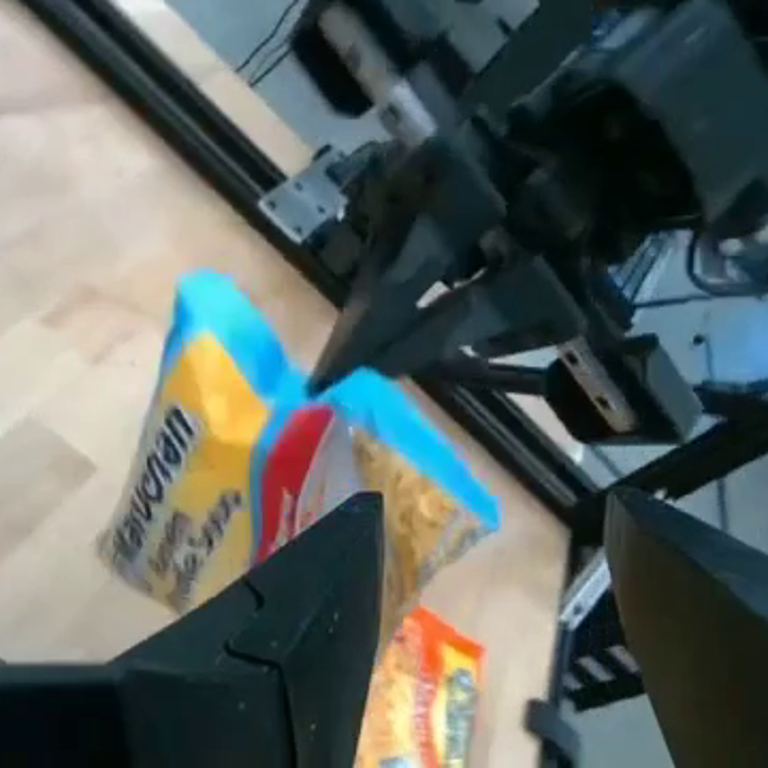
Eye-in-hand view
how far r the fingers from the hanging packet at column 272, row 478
98 mm

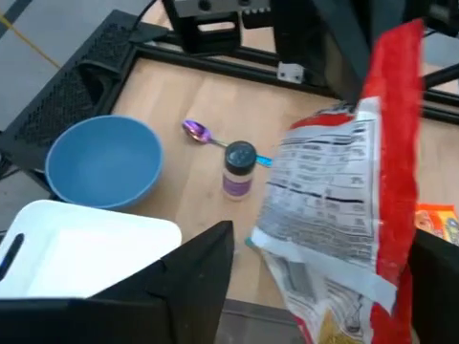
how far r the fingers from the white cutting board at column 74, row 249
440 mm

